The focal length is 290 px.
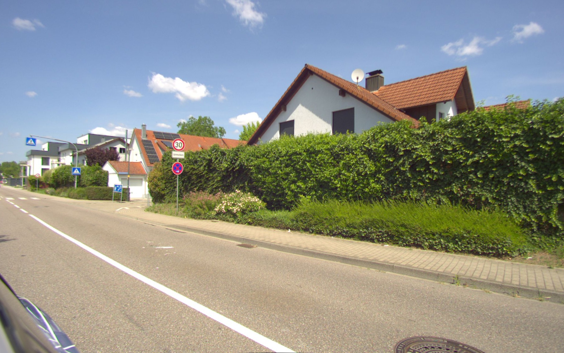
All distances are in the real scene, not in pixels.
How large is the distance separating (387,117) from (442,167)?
21.4 ft

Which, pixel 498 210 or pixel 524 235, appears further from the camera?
pixel 498 210

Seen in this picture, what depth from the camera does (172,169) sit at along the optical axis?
660 inches

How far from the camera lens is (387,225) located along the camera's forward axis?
6954 mm

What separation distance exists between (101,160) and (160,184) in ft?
88.8

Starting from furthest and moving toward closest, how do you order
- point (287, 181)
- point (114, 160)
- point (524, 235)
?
point (114, 160) > point (287, 181) > point (524, 235)

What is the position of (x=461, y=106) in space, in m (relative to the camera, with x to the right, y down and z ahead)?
(10.57, -3.83, 16.87)

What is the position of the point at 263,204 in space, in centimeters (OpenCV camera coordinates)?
(-51, 104, 1076)

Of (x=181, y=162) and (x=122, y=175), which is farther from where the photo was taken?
(x=122, y=175)

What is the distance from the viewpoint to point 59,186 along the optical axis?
40.1 meters

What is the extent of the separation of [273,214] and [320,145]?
9.55 feet

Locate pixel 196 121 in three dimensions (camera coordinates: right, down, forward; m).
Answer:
(-21.72, -14.16, 78.96)

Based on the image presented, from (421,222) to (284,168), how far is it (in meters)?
4.90

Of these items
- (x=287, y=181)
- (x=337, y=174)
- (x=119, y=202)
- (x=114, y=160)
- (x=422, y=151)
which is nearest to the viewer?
(x=422, y=151)

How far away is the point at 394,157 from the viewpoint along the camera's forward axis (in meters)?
8.13

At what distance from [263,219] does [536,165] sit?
7027 mm

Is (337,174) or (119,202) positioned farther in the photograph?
(119,202)

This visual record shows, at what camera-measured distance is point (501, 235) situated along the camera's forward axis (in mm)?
5744

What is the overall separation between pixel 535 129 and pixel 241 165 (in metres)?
9.49

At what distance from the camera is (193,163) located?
15.0 m

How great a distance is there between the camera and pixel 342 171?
9068 millimetres

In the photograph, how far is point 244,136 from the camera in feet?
223

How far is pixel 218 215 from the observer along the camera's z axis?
454 inches
